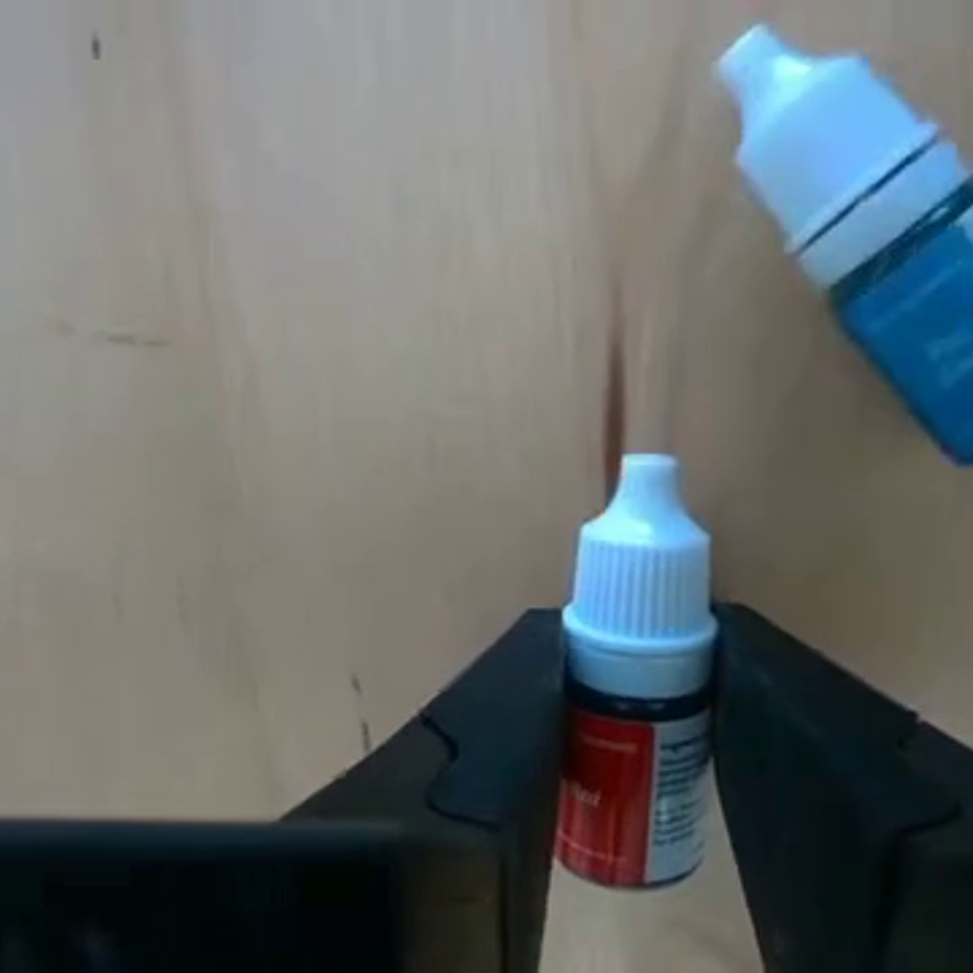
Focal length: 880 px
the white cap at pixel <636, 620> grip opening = 1.4 centimeters
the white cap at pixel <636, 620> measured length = 2.7 centimeters
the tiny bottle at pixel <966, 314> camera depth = 8.5 centimeters
